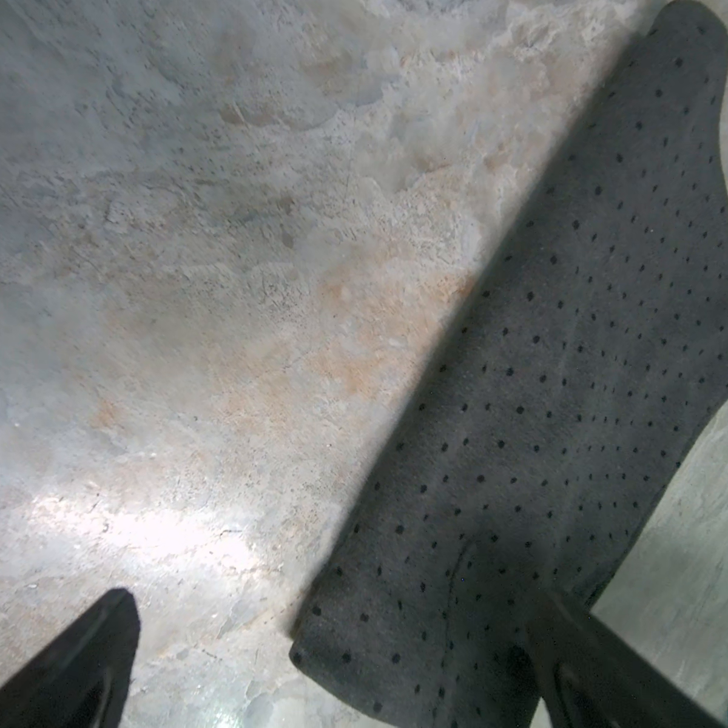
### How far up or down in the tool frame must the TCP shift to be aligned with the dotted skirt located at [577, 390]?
0.033 metres down.

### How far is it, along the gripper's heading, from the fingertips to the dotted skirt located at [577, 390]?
0.148 metres.

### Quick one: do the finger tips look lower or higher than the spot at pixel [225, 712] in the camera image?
Higher.

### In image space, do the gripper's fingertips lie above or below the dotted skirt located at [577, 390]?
Below.

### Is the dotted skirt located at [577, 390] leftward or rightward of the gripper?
Right.

